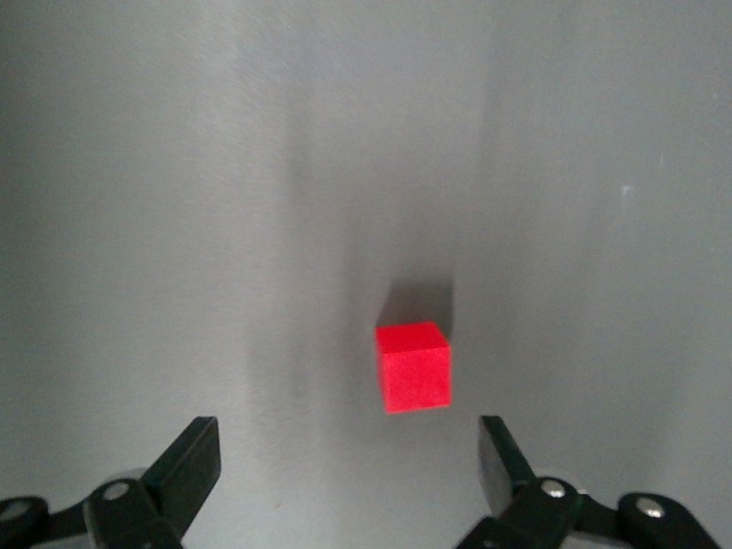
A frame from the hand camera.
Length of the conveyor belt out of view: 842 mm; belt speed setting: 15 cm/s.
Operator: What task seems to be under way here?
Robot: Picking up a block
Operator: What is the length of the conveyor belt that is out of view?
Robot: The conveyor belt is 842 mm long.
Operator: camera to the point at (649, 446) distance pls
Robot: 12.2 inches
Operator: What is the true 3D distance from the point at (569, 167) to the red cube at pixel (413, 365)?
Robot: 5.5 inches
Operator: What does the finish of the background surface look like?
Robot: It is a dull grey with soft, blurry streaks and a slight sheen.
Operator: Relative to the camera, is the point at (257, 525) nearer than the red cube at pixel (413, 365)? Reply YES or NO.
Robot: NO
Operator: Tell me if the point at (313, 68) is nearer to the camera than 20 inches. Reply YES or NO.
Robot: YES
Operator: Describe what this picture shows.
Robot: A red cube sits on a plain grey surface, with the two black fingers of a gripper reaching in from the bottom corners.
